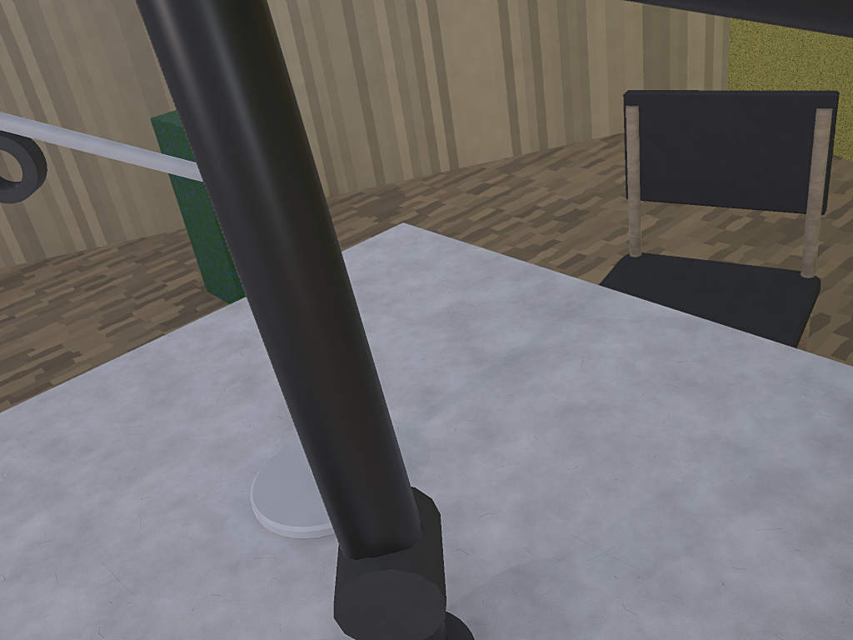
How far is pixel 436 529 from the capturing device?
0.496 m

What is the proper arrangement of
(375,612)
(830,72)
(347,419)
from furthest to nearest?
(830,72) → (375,612) → (347,419)

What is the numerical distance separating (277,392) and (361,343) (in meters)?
0.535

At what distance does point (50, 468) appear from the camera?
84.8cm

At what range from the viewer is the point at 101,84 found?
3.478 m

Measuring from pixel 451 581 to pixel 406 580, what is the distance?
0.643 ft

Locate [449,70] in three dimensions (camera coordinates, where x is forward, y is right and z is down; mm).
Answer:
(3769, 111, -1207)

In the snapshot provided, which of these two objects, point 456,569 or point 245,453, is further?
point 245,453

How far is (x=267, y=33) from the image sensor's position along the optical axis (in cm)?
32.5

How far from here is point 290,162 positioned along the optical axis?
0.343m

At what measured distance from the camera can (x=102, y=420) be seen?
91.6 centimetres

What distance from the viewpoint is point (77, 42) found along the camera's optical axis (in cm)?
338.2

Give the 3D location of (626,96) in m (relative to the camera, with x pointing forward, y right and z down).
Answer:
(1.695, 0.436, -0.487)

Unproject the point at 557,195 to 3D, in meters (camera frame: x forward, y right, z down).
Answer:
(3.490, 0.588, -0.558)

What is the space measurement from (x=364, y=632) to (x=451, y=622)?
0.346 ft

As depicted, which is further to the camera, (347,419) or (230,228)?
(347,419)

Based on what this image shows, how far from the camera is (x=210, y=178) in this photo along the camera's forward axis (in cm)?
34.5

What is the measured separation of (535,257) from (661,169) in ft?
4.121

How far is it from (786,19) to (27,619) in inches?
27.83

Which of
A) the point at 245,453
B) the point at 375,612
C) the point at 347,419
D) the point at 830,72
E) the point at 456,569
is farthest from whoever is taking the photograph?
the point at 830,72

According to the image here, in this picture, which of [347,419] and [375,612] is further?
[375,612]

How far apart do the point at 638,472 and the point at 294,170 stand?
1.586ft

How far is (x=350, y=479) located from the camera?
16.63 inches
